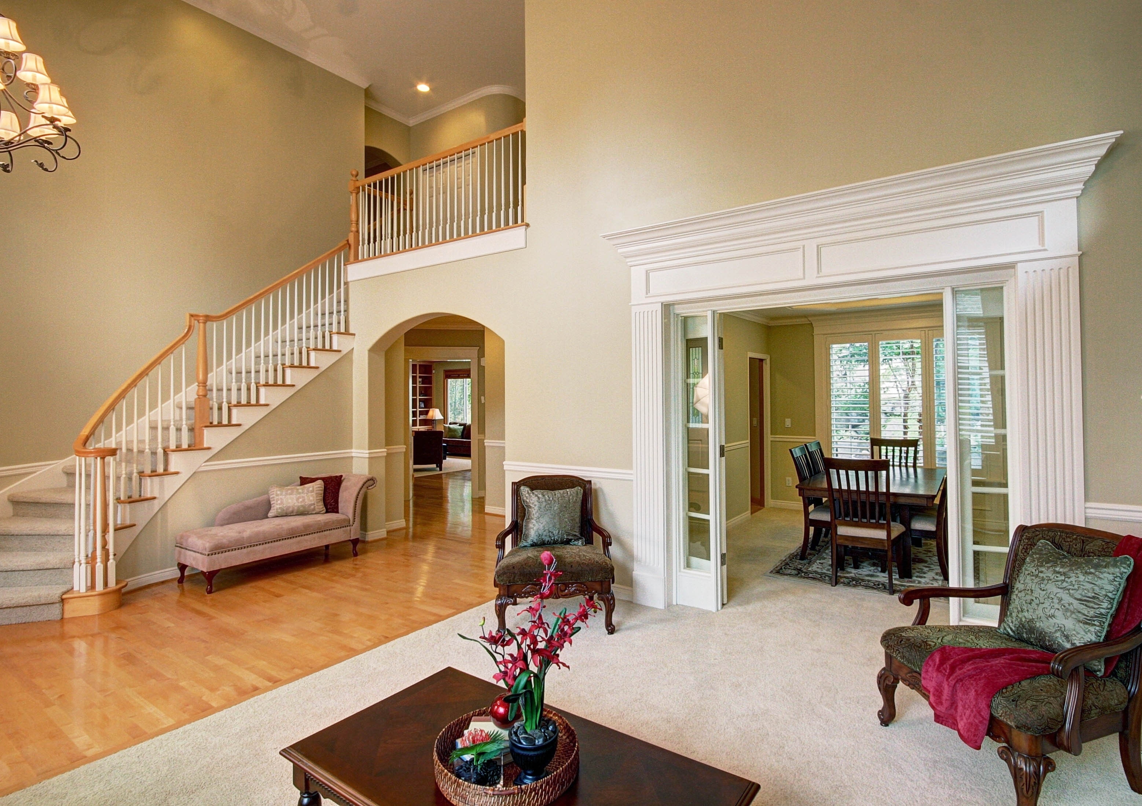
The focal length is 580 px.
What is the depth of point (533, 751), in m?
1.65
